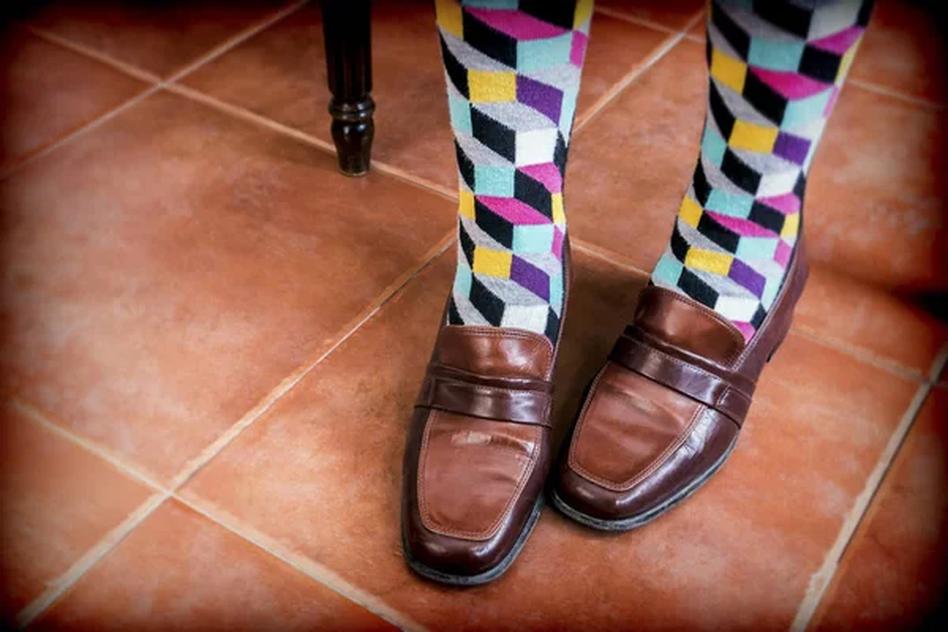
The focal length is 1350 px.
* **depth reading for the square floor tile at [563, 564]:** 0.934 m
* **the shoe's penny strap at [684, 376] distance from the leather penny loafer at [477, 452]:** 0.159 m
* **the leather penny loafer at [477, 452] z-depth:** 0.933 m
* **the leather penny loafer at [477, 452]_width:** 0.101 m
* **the shoe's penny strap at [684, 376] est. width:** 0.023 m
* **the shoe's penny strap at [684, 376] depth from viewpoint:** 0.963 m
